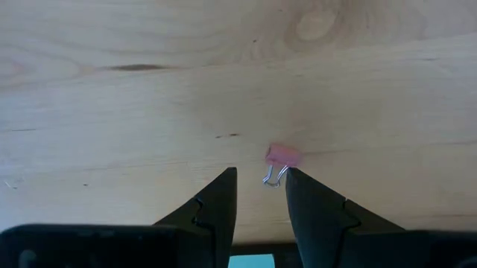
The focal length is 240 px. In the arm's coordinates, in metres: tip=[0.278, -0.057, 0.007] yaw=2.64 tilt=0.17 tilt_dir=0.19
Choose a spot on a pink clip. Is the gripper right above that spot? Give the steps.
Pink clip: at (281, 158)
Going straight down, the gripper lands at: (264, 161)
Offset right in the image ≈ 0.008 m
Offset up in the image ≈ 0.002 m
Image right, in the arm's axes = (cos(yaw), sin(yaw)) = (cos(2.64), sin(2.64)) = (-0.877, 0.481)
Image up, in the arm's axes = (-sin(yaw), cos(yaw)) = (-0.481, -0.877)
Move = offset right × image right + offset up × image up = 0.008 × (-0.877, 0.481) + 0.002 × (-0.481, -0.877) = (-0.008, 0.002) m
Target = tip + move = (0.278, -0.057) + (-0.008, 0.002) = (0.270, -0.055) m
Distance to move = √((-0.008)² + 0.002²) = 0.008 m
Lined up (within 0.02 m)? 0.008 < 0.02, so yes
